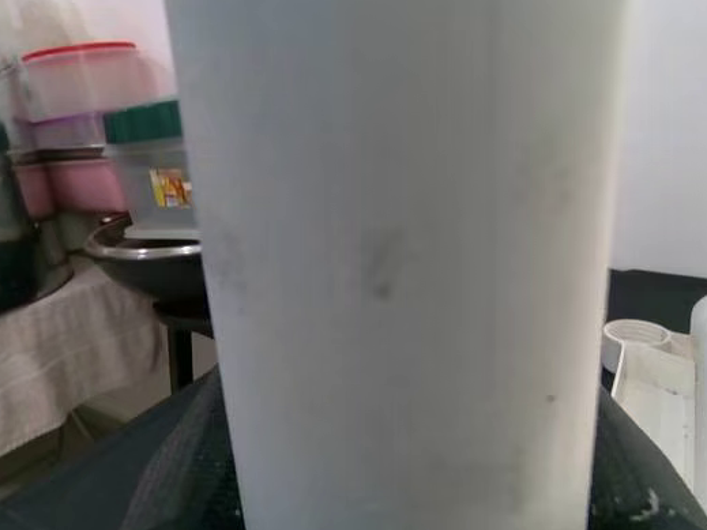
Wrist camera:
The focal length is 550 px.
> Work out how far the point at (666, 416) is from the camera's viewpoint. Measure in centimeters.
Approximately 41.8 cm.
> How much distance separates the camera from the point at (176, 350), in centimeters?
Depth: 87.0 cm.
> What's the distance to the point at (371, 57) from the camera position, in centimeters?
Close to 4.7 cm.
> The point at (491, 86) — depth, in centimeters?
I'd estimate 4.8 cm.
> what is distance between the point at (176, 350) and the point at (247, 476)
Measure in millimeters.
Around 862 mm.
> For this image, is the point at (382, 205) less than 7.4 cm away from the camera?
yep
